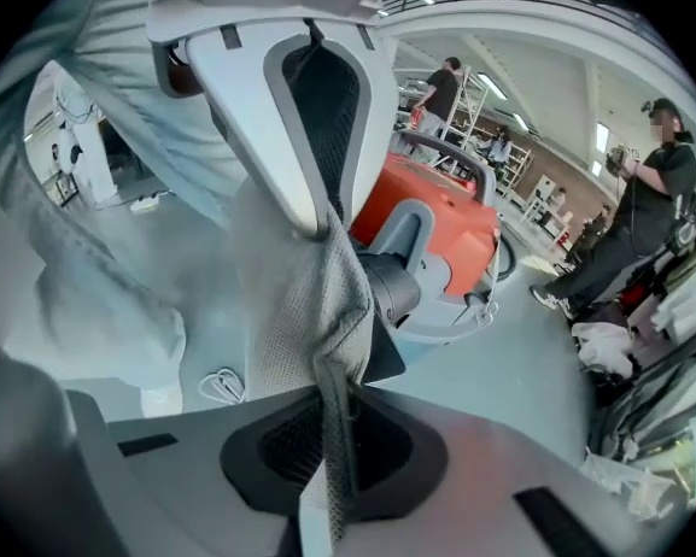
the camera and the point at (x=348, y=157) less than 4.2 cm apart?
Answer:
Nope.
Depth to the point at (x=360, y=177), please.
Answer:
8.6 cm.
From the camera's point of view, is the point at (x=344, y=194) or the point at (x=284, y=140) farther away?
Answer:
The point at (x=344, y=194).
